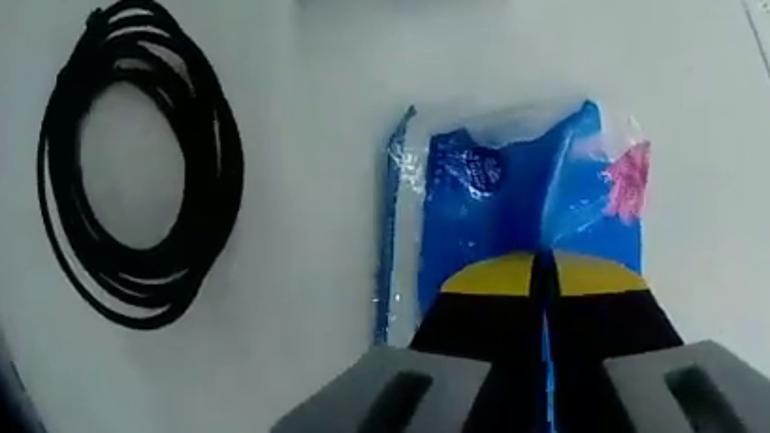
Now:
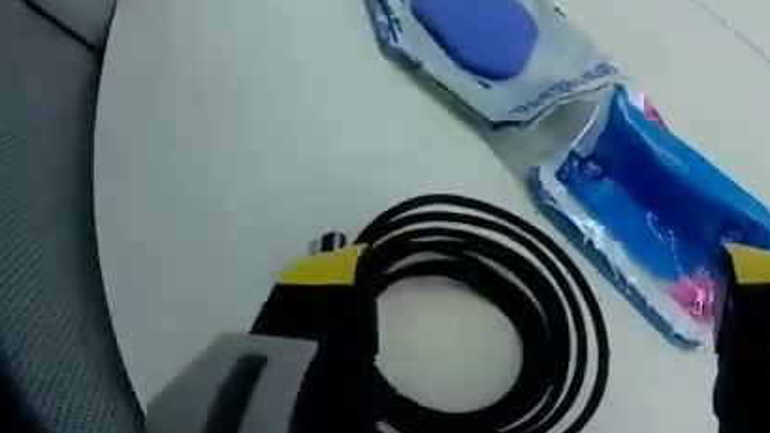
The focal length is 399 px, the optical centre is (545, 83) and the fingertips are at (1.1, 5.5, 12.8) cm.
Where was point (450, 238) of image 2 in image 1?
[155, 59]
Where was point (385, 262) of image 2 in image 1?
[120, 57]
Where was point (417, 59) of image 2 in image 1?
out of view
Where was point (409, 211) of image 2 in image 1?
[133, 11]
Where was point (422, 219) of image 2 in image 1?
[143, 26]
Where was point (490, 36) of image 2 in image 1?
out of view
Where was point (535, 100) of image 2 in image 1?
out of view
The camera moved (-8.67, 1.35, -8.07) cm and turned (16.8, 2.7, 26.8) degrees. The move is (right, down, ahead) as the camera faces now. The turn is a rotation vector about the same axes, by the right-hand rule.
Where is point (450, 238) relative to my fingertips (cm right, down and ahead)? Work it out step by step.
In image 1: (155, 59)
Lens distortion: too large to triangulate
Depth by eye ~ 16.3 cm
Right of the camera ~ -4.2 cm
Down from the camera ~ 6.9 cm
From the fingertips = (right, down, depth) - fingertips = (-4.2, 6.9, 16.3) - (1.1, 5.5, 12.8) = (-5.3, 1.4, 3.5) cm
Would closing now pinch that exact spot? no
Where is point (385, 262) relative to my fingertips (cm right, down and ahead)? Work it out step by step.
In image 1: (120, 57)
Lens distortion: too large to triangulate
Depth by eye ~ 14.8 cm
Right of the camera ~ -6.8 cm
Down from the camera ~ 7.7 cm
From the fingertips = (right, down, depth) - fingertips = (-6.8, 7.7, 14.8) - (1.1, 5.5, 12.8) = (-7.9, 2.2, 2.0) cm
Would closing now pinch that exact spot? no
